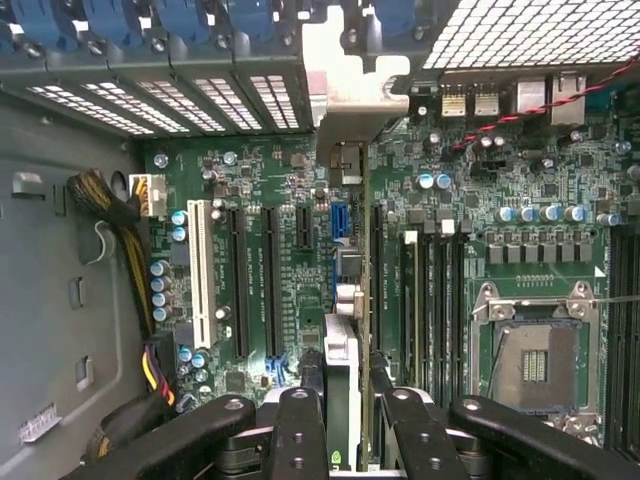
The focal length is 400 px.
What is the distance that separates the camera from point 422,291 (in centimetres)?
23.2

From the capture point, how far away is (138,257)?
22.4 centimetres

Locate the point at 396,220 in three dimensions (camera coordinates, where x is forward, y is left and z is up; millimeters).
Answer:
(234, -46, 14)

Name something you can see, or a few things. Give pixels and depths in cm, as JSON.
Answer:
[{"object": "motherboard", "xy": [250, 170], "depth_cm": 23.4}, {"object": "gpu", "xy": [342, 375], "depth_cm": 13.0}, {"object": "empty CPU socket", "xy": [535, 365], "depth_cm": 23.8}]

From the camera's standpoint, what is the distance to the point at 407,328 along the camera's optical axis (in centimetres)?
23.2

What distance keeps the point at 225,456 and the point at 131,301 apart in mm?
166

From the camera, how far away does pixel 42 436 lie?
0.158 metres

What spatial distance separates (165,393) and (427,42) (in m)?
0.194

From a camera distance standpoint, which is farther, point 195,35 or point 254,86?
point 254,86

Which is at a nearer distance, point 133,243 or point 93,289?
point 93,289

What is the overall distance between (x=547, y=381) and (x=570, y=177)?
0.124 meters

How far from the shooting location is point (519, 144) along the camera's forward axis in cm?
23.0

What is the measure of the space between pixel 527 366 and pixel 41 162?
10.89 inches

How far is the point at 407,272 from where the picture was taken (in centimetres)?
22.3

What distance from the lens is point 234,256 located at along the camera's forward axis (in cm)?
23.1

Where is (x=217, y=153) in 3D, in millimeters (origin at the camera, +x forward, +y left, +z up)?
(235, 61, 55)

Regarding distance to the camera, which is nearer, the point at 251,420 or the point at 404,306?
the point at 251,420

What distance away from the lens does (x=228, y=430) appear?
0.091 meters
